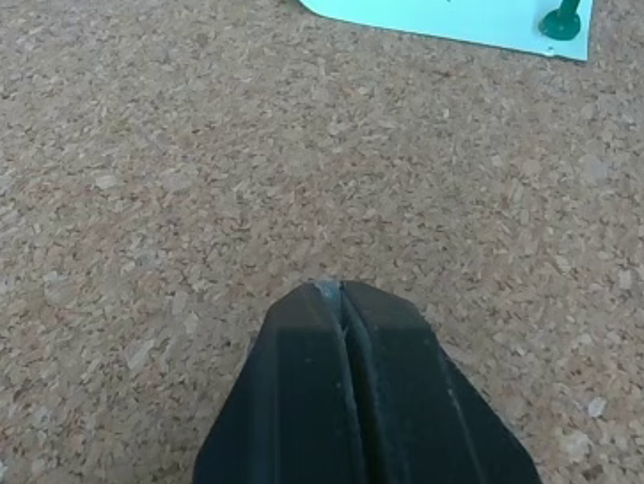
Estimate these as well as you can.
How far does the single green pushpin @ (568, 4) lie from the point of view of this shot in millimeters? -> 149 millimeters
